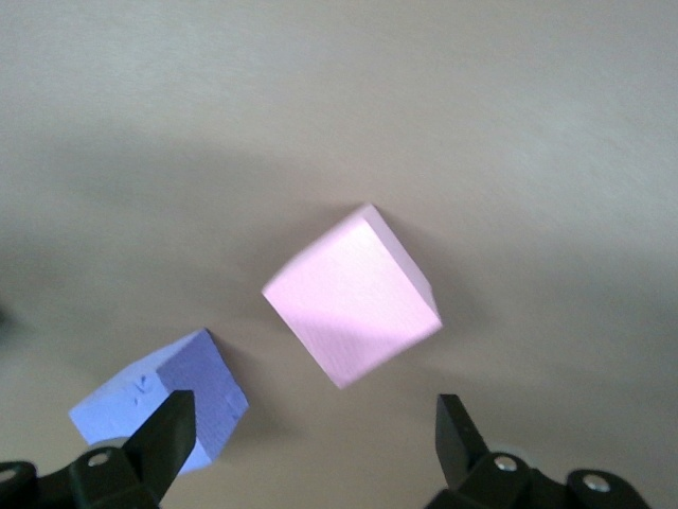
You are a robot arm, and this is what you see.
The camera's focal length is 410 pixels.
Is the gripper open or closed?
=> The gripper is open.
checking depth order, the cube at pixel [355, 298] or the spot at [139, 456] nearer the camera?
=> the spot at [139, 456]
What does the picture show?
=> A pale pink block and a blue block rest on a plain greyish-beige surface, with two black gripper fingers at the bottom edge.
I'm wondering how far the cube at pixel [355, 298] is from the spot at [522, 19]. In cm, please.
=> 16 centimetres
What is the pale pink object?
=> It is a plain cube-shaped block.
